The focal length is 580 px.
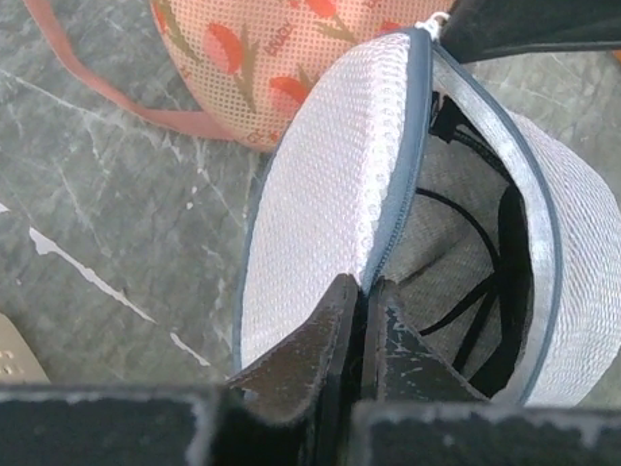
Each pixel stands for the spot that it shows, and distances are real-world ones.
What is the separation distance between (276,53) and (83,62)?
15.0 cm

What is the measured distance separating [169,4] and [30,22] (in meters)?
0.143

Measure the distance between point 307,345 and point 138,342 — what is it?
0.292m

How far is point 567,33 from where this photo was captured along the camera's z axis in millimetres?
175

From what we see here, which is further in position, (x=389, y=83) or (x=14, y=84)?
(x=14, y=84)

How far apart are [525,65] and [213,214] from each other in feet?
0.774

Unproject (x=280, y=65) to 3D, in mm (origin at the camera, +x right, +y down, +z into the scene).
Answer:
(-17, -100, 351)

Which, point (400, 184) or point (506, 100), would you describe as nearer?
point (400, 184)

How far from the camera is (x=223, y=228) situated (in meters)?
0.381

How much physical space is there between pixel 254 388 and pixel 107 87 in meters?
0.348

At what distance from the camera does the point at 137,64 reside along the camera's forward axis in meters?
0.414

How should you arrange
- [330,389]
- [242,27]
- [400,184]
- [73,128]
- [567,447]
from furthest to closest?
[73,128], [242,27], [400,184], [330,389], [567,447]

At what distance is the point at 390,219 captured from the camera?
0.154m

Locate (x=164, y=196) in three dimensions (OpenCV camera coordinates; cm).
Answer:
(-9.2, -2.4, 38.9)

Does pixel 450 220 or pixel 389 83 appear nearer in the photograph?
pixel 389 83

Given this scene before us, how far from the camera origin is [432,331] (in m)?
0.243

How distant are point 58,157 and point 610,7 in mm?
346

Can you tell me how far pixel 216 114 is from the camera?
36.7 cm

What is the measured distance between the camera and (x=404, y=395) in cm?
7.6

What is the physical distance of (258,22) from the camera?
0.341 meters

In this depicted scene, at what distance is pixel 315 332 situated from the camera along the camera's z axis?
10.4cm

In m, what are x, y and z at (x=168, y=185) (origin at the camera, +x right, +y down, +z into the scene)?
(-0.089, -0.031, 0.391)

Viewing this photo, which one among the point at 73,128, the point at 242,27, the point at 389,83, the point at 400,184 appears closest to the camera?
the point at 400,184
